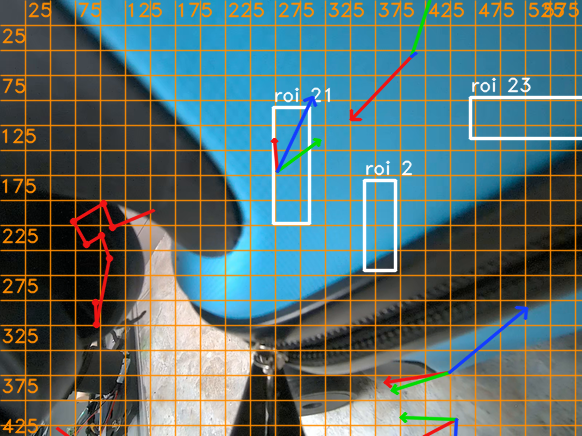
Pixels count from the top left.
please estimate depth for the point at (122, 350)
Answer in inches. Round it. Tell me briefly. Close to 16 inches.
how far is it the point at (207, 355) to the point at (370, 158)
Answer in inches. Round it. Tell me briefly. ~12 inches
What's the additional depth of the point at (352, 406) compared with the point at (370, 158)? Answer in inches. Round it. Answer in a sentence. Depth difference is 5 inches.
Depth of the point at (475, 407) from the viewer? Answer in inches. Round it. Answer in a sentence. The depth is 5 inches.
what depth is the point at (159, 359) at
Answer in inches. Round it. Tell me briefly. Roughly 14 inches from the viewpoint.
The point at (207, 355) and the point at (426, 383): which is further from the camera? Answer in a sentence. The point at (207, 355) is the farther one.
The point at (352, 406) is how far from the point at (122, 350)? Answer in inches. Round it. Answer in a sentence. It comes to 17 inches.
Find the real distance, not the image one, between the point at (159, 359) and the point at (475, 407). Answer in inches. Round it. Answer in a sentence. It's about 15 inches.
